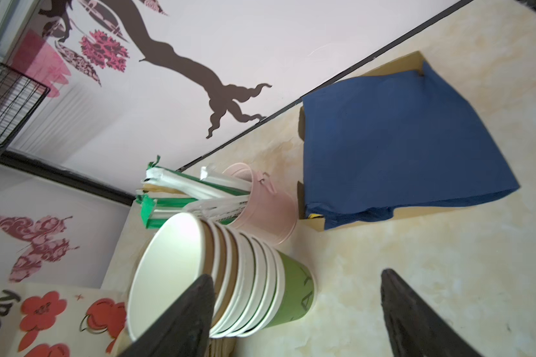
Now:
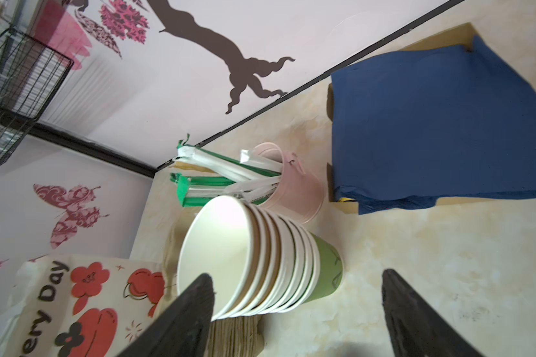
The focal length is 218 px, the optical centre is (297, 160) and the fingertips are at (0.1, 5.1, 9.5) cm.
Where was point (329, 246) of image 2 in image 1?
[300, 265]
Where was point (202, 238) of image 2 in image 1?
[160, 258]
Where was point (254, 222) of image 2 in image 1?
[208, 237]
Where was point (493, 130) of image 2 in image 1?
[441, 144]
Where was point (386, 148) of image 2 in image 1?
[350, 164]
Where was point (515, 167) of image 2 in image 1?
[460, 176]
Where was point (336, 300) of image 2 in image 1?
[308, 323]
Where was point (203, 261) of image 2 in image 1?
[160, 281]
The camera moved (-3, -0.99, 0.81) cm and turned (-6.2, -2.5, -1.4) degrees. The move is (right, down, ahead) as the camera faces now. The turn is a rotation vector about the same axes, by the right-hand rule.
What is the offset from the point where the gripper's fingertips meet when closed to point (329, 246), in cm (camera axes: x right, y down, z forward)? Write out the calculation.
Same point in image 1: (300, 265)
Lens distortion: small
Without the rotation = (300, 265) rotated by (6.2, 2.5, 1.4) degrees = (307, 238)
Disparity in x = 307 − 329 = -22 px
Pixels from centre = 307 − 297 = 10 px
Depth = (focal length × move right − pixels from centre × move ahead) / disparity = (218 × (-3) − 10 × 0.81) / (-22) = (-654 − 8.1) / (-22) = -662.1 / (-22) = 30.1 cm
Right of the camera ≈ 4.4 cm
Down from the camera ≈ 11.0 cm
Offset = (right, down, depth) − fingertips = (4.4, 11.0, 30.1) − (0.1, 5.1, 9.5) = (4.3, 5.9, 20.6) cm
Between the fingers? no
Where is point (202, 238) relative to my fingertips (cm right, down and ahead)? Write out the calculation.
Same point in image 1: (160, 258)
Lens distortion: small
Without the rotation = (160, 258) rotated by (6.2, 2.5, 1.4) degrees = (176, 226)
Disparity in x = 176 − 202 = -26 px
Pixels from centre = 176 − 297 = -121 px
Depth = (focal length × move right − pixels from centre × move ahead) / disparity = (218 × (-3) − (-121) × 0.81) / (-26) = (-654 − (-98.01)) / (-26) = -555.99 / (-26) = 21.4 cm
Right of the camera ≈ -9.4 cm
Down from the camera ≈ 7.2 cm
Offset = (right, down, depth) − fingertips = (-9.4, 7.2, 21.4) − (0.1, 5.1, 9.5) = (-9.5, 2.1, 11.9) cm
Between the fingers? no
